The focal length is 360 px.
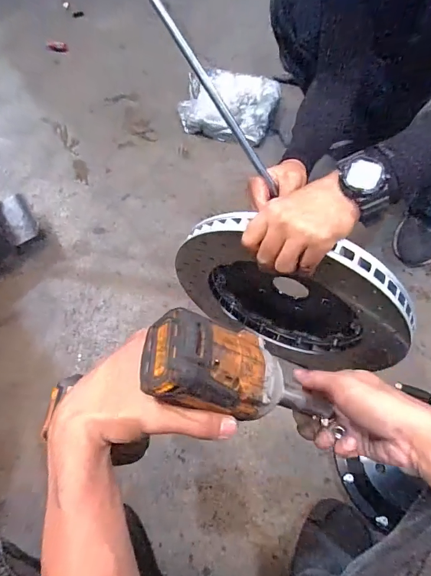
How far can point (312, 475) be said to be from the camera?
2.098 ft

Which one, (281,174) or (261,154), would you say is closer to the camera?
(281,174)

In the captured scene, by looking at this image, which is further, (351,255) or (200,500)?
(200,500)

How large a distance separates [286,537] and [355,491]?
0.139 metres

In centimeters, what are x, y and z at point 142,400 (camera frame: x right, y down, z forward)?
(-5.5, 8.6, 27.5)

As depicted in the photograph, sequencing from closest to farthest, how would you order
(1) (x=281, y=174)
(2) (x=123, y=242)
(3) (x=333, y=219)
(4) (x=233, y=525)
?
(3) (x=333, y=219) → (1) (x=281, y=174) → (4) (x=233, y=525) → (2) (x=123, y=242)

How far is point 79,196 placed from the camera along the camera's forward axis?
3.155 feet

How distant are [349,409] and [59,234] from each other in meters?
0.798

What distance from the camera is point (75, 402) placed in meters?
0.282

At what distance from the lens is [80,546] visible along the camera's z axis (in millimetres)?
260

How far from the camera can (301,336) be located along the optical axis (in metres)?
0.669

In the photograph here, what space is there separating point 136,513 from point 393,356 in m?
0.498

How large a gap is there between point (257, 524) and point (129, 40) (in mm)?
1561

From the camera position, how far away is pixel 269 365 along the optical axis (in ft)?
0.964

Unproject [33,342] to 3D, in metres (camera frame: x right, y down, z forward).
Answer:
(-0.397, 0.118, 0.788)

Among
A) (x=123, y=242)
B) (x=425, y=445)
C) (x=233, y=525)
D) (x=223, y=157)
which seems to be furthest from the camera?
(x=223, y=157)

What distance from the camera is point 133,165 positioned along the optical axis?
100.3 cm

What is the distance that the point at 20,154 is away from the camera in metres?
1.032

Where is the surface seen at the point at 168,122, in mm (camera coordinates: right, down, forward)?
(-139, -489, 1067)

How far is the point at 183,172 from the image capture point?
98.1cm

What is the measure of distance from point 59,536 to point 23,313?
2.160 feet

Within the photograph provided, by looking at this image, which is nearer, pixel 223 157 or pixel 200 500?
pixel 200 500

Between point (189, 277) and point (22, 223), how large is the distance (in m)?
0.483
